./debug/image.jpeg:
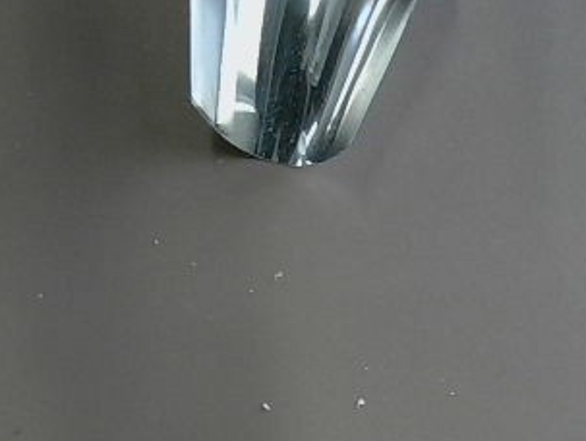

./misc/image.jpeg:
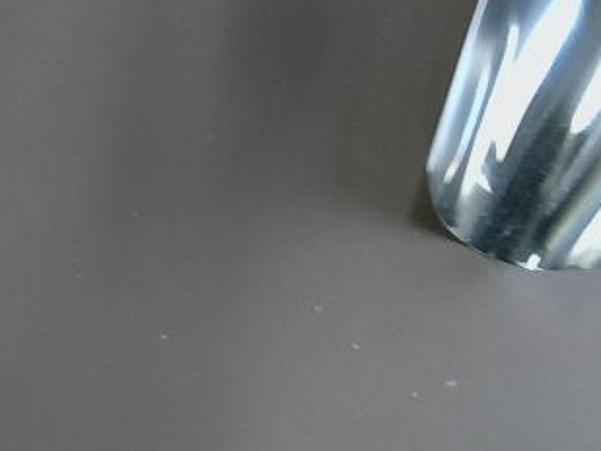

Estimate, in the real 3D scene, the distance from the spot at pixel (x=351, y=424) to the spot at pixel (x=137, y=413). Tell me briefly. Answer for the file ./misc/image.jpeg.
Going straight from the spot at pixel (x=351, y=424) to the spot at pixel (x=137, y=413) covers 0.075 m.
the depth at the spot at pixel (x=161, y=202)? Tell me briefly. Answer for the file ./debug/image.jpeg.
From where the picture was taken, the spot at pixel (x=161, y=202) is about 0.389 m away.
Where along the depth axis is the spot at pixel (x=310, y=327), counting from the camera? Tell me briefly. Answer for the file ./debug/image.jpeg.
The distance between the lens and the spot at pixel (x=310, y=327) is 0.375 m.
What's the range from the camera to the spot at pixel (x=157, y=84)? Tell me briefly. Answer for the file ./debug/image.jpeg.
The range from the camera to the spot at pixel (x=157, y=84) is 0.393 m.
